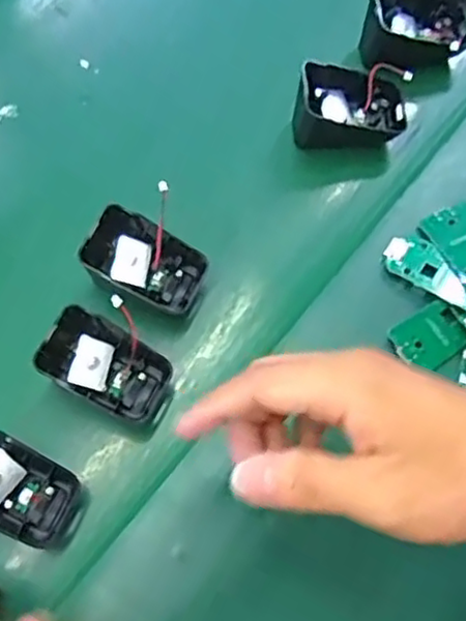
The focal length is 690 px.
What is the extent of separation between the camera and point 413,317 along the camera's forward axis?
1.321ft

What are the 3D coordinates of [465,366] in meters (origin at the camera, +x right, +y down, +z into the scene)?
(0.129, 0.032, 0.396)

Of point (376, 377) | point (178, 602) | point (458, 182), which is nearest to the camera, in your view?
point (376, 377)

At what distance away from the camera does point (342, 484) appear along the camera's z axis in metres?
0.262

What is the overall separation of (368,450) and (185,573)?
0.134 metres

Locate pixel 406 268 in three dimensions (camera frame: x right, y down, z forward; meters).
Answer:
(0.100, -0.023, 0.414)

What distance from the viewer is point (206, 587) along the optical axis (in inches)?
13.43

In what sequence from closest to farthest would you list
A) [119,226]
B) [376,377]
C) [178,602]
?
[376,377], [178,602], [119,226]

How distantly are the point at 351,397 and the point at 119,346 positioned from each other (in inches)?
6.46

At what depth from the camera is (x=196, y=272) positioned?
0.413 metres

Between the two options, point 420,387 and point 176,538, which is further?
point 176,538

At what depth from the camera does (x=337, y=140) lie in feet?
1.474

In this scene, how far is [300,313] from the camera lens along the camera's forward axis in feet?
1.367

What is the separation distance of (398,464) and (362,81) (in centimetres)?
28.7

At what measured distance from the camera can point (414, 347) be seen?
1.302ft

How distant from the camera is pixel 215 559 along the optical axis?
0.347 metres

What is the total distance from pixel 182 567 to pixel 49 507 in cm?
7.9

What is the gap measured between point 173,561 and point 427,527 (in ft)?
0.470

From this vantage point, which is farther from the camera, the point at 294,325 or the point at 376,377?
the point at 294,325

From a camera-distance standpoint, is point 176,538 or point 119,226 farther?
point 119,226

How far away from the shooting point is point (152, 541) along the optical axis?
0.348 metres

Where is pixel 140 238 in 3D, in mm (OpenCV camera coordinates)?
(-56, -42, 411)

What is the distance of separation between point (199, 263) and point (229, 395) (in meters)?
0.145
